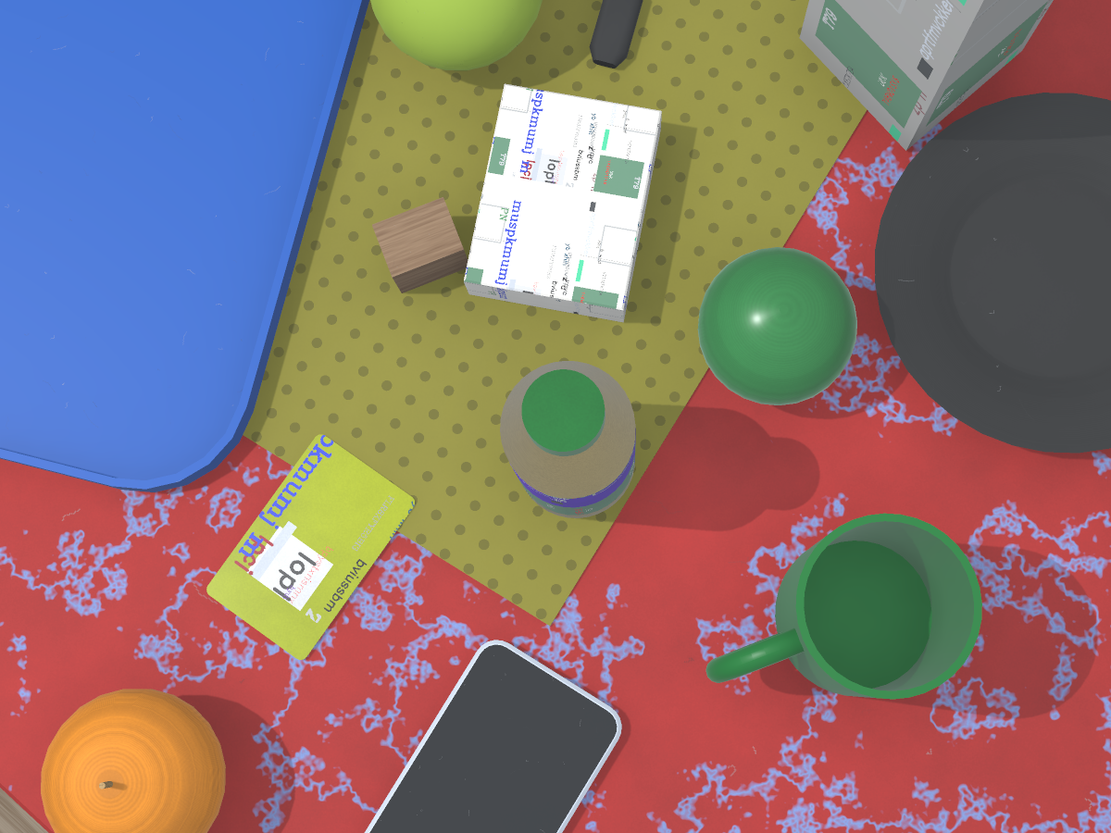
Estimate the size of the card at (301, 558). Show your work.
Actual span ≈ 8.6 cm
Endpoints: (252, 627), (368, 466)
Span in the image = sqrt((368 - 252)^2 + (627 - 466)^2) = 198 px
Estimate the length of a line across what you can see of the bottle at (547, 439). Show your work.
Actual span ≈ 5.1 cm
Endpoints: (501, 439), (634, 439)
Span in the image = 634 - 501 = 133 px
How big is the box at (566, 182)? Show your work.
Actual span ≈ 9.4 cm
Endpoints: (542, 307), (583, 97)
Span in the image = sqrt((583 - 542)^2 + (307 - 97)^2) = 214 px
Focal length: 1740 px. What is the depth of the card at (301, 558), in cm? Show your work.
Depth = focal length * actual span / span in the image = 1740 * 8.6 / 198 = 75.6 cm
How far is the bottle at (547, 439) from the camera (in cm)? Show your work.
Depth = focal length * actual span / span in the image = 1740 * 5.1 / 133 = 66.7 cm
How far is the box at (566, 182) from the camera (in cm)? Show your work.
Depth = focal length * actual span / span in the image = 1740 * 9.4 / 214 = 76.4 cm
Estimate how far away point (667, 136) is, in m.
0.78
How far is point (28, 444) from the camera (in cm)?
77.2
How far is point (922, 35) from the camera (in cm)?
67.0
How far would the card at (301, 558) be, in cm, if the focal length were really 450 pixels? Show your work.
Depth = focal length * actual span / span in the image = 450 * 8.6 / 198 = 19.5 cm
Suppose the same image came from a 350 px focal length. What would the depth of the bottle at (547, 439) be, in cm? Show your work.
Depth = focal length * actual span / span in the image = 350 * 5.1 / 133 = 13.4 cm
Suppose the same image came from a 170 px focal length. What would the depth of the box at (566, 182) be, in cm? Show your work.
Depth = focal length * actual span / span in the image = 170 * 9.4 / 214 = 7.5 cm
